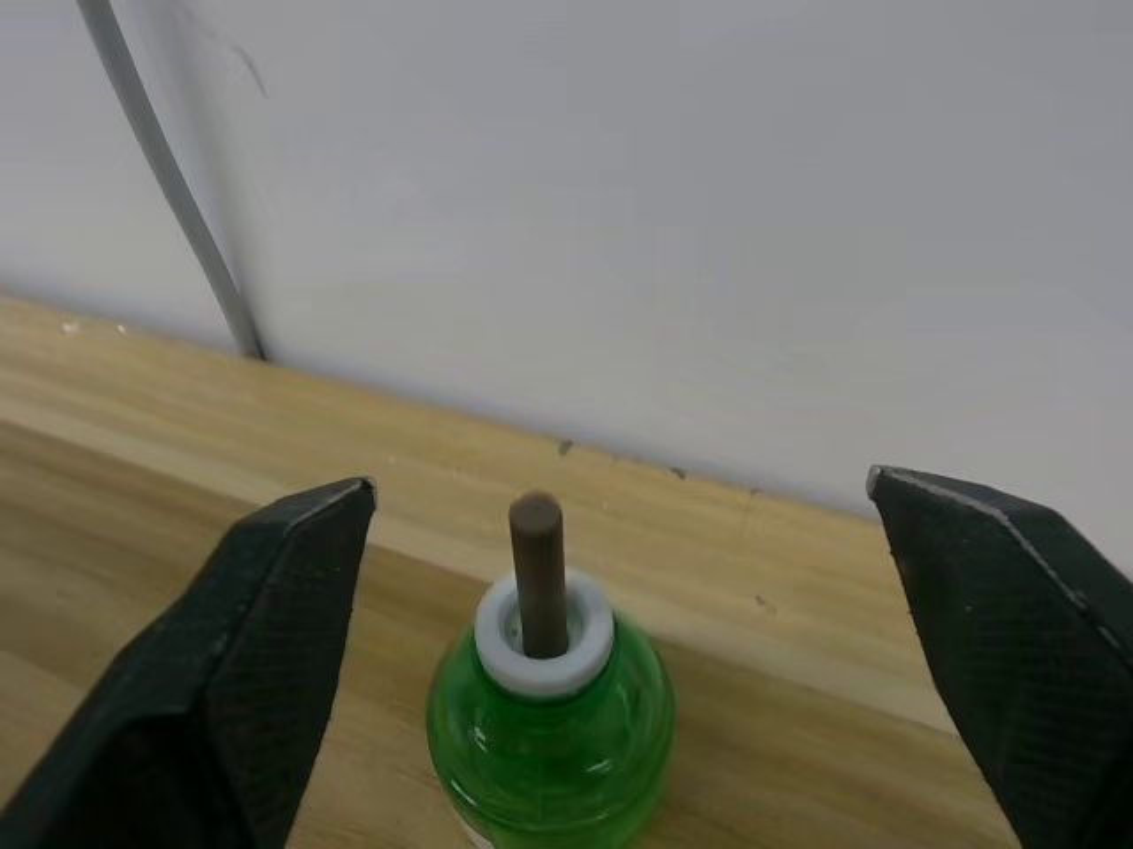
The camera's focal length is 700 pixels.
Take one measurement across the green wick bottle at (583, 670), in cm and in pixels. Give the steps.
Physical size ~ 4.0 cm
Opposite edges: (438, 670), (664, 670)
Apparent size = 664 - 438 = 226 px
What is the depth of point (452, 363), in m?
0.222
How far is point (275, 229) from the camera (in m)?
0.217
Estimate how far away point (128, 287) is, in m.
0.266
